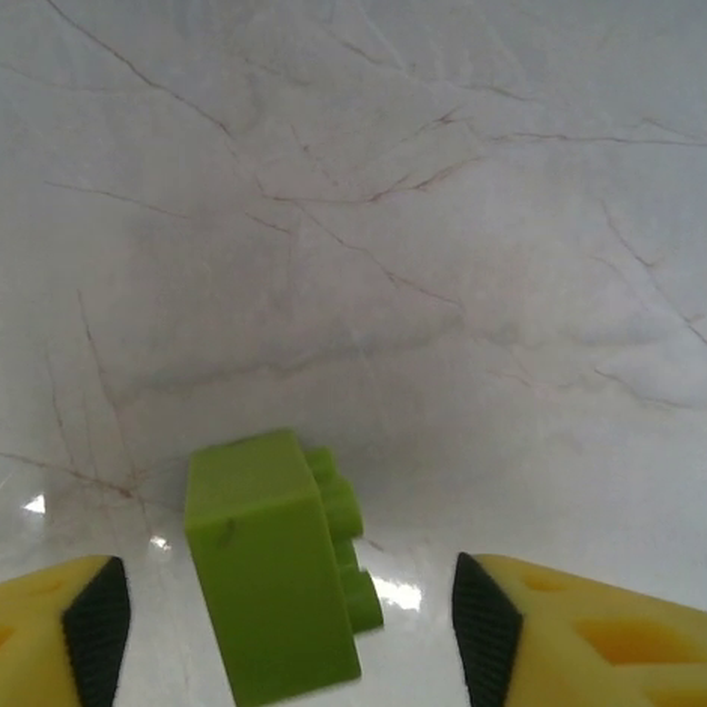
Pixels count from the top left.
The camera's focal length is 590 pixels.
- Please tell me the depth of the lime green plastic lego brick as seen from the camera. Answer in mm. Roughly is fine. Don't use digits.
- Eighty-one millimetres.
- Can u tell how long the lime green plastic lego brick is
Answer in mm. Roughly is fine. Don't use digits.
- Forty-two millimetres.
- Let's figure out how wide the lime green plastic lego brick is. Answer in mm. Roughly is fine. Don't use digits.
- Twenty-four millimetres.
